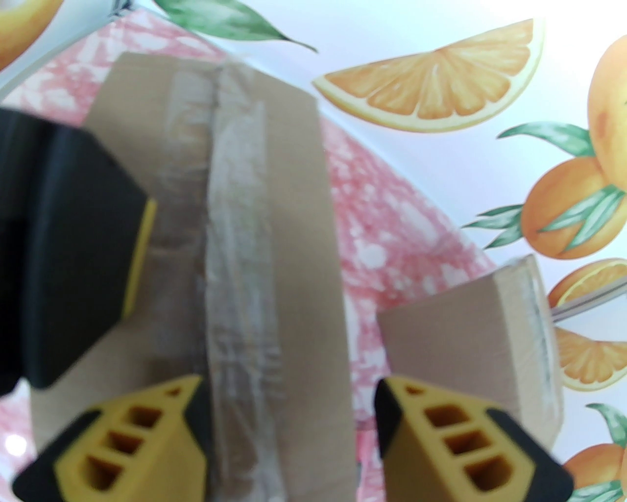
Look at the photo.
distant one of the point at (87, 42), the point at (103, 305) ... point at (87, 42)
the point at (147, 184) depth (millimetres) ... 124
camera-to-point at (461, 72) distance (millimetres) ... 358
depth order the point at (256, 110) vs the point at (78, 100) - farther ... point at (78, 100)
